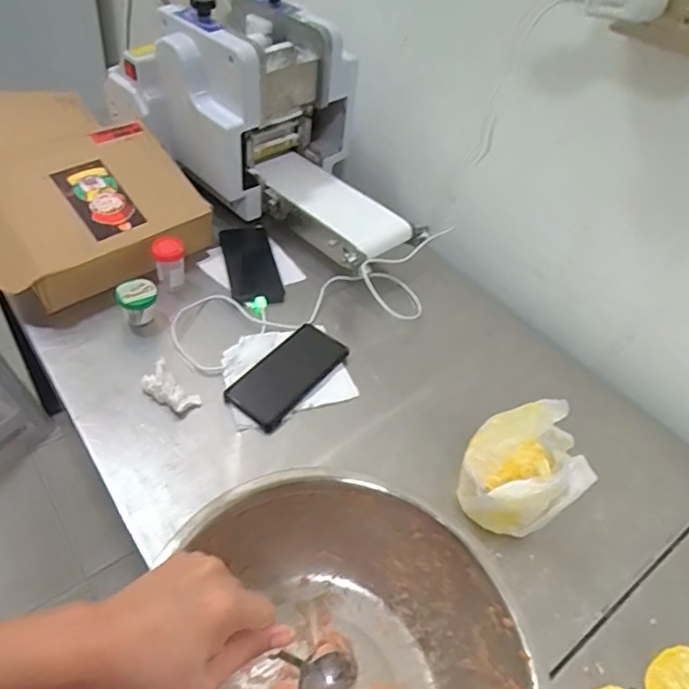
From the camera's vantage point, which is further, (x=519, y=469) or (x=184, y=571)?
(x=519, y=469)

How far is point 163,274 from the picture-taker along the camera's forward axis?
0.784 metres

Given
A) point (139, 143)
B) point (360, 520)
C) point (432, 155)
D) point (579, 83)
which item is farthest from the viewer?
point (432, 155)

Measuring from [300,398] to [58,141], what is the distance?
19.46 inches

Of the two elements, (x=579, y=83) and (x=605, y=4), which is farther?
(x=579, y=83)

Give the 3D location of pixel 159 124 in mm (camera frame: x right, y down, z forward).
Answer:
(-302, -356, 887)

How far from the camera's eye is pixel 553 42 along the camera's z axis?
2.076 feet

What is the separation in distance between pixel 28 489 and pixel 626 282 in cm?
138.6

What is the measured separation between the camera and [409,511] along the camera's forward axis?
0.496 metres

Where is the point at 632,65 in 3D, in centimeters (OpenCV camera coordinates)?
(31.1, -30.4, 63.4)

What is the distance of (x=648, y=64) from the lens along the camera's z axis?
63.0cm

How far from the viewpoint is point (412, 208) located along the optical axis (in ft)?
3.492

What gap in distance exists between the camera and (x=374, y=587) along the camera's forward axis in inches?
21.85

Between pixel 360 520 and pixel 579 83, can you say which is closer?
pixel 360 520

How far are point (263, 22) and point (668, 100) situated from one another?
0.593 meters

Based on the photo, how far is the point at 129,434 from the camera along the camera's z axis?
641 mm

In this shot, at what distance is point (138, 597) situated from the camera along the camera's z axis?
33.6cm

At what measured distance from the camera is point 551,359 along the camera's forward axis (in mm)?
811

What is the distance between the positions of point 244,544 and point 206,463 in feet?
0.431

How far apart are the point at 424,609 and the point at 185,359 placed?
40.7 centimetres

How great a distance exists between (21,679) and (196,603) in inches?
3.88

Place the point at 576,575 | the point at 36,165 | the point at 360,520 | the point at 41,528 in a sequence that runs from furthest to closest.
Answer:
the point at 41,528, the point at 36,165, the point at 576,575, the point at 360,520

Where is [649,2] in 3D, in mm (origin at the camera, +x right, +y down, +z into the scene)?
(282, -318, 540)
